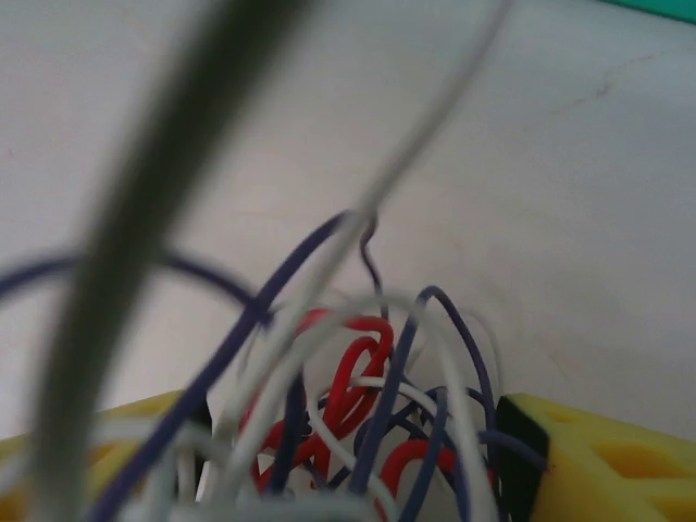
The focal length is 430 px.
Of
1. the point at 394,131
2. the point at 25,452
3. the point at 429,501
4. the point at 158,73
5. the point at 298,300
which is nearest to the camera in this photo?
the point at 25,452

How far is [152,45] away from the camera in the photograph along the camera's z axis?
0.637 feet

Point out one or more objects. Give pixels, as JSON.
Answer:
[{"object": "cables", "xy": [370, 402]}]

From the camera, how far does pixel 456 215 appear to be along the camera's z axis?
0.468 feet

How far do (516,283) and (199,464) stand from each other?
101mm

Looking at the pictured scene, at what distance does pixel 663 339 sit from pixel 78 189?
213 millimetres

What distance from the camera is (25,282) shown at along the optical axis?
0.163 metres

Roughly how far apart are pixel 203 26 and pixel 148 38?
1.08 inches

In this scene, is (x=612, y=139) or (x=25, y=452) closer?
(x=25, y=452)

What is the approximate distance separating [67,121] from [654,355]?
23.8 cm

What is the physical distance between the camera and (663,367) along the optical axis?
0.118 meters

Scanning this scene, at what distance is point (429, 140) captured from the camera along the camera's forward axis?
153 mm

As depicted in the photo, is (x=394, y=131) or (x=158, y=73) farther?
(x=158, y=73)

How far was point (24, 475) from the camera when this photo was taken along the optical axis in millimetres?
60

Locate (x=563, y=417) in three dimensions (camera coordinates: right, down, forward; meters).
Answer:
(0.040, 0.029, 0.079)

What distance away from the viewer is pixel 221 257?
0.152m

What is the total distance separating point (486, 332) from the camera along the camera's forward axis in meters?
0.129

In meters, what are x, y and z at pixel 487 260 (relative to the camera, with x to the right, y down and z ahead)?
(0.045, 0.000, 0.136)
